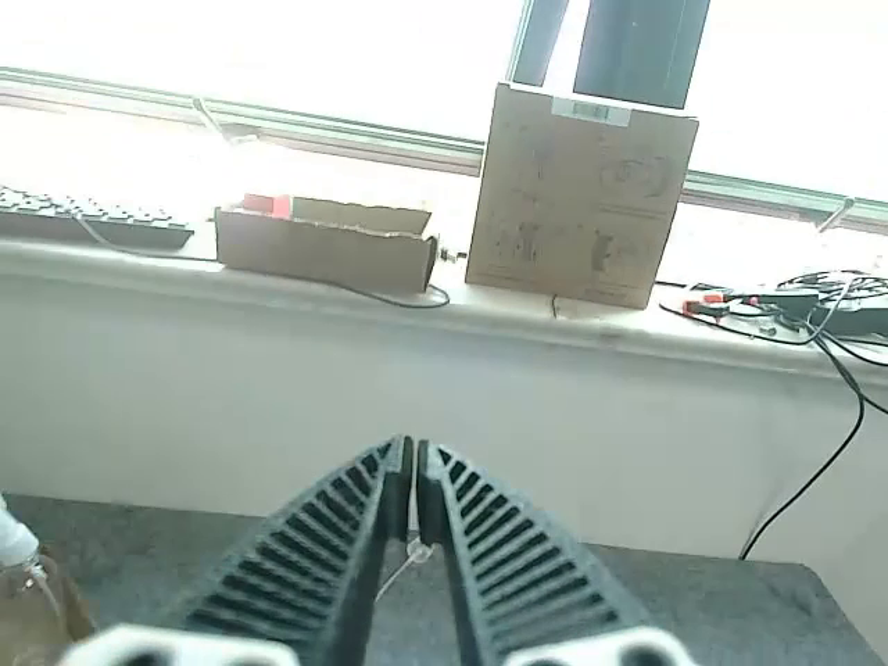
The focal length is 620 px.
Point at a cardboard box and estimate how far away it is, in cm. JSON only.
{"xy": [584, 172], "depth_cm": 52.5}
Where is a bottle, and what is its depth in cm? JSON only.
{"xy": [35, 638], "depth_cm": 47.0}
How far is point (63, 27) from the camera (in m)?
0.76
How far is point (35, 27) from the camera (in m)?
0.76
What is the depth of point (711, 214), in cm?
83.6
